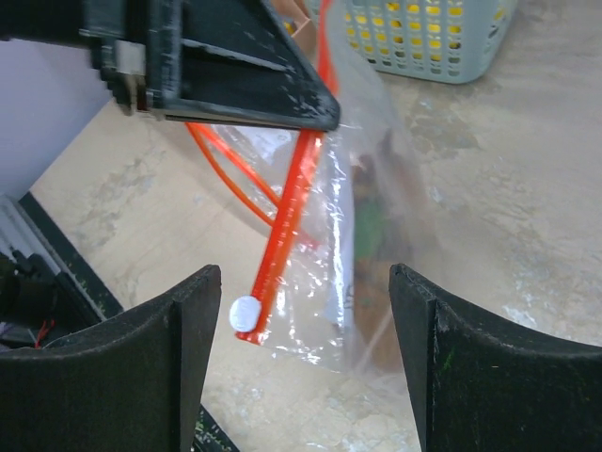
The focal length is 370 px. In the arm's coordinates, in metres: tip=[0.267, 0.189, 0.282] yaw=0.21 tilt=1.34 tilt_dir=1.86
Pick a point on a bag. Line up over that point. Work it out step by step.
Bag: at (345, 217)
Where the gripper would land: (325, 290)
Gap right in the image ≈ 0.013 m
Gap up in the image ≈ 0.033 m
Image right, in the arm's axes = (cos(yaw), sin(yaw)) = (cos(0.21), sin(0.21)) = (0.978, 0.208)
Image up, in the arm's axes = (-sin(yaw), cos(yaw)) = (-0.208, 0.978)
Move = gap right × image right + gap up × image up = 0.013 × (0.978, 0.208) + 0.033 × (-0.208, 0.978) = (0.006, 0.035) m
New position = tip + move = (0.267, 0.189) + (0.006, 0.035) = (0.273, 0.224) m
Length of the move = √(0.006² + 0.035²) = 0.036 m
Already lined up (within 0.02 m)? 0.036 ≥ 0.02, so no
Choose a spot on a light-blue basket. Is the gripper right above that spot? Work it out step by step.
Light-blue basket: at (446, 41)
Where the gripper would land: (325, 290)
Gap right in the image ≈ 0.106 m
Gap up in the image ≈ 0.313 m
Image right, in the arm's axes = (cos(yaw), sin(yaw)) = (cos(0.21), sin(0.21)) = (0.978, 0.208)
Image up, in the arm's axes = (-sin(yaw), cos(yaw)) = (-0.208, 0.978)
Move = gap right × image right + gap up × image up = 0.106 × (0.978, 0.208) + 0.313 × (-0.208, 0.978) = (0.039, 0.328) m
New position = tip + move = (0.267, 0.189) + (0.039, 0.328) = (0.306, 0.517) m
Length of the move = √(0.039² + 0.328²) = 0.330 m
Lined up (within 0.02 m)? 0.330 ≥ 0.02, so no
